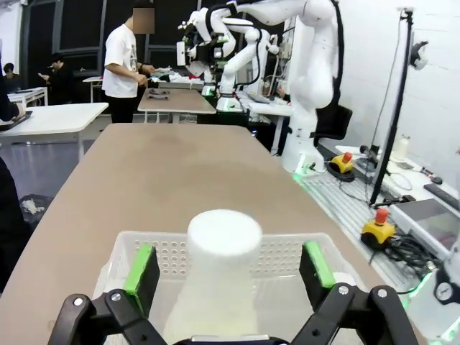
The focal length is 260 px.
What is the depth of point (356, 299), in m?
0.09
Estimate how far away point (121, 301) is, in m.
0.09
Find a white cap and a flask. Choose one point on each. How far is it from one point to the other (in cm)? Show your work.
White cap: pixel (224, 237), depth: about 15.5 cm
Flask: pixel (216, 267), depth: about 14.8 cm
Difference across the image: about 1.8 cm
Depth difference = 15.5 - 14.8 = 0.7 cm
Straight-line distance = sqrt(difference across the image^2 + depth difference^2) = sqrt(1.8^2 + 0.7^2) = 1.9 cm
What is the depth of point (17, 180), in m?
2.16
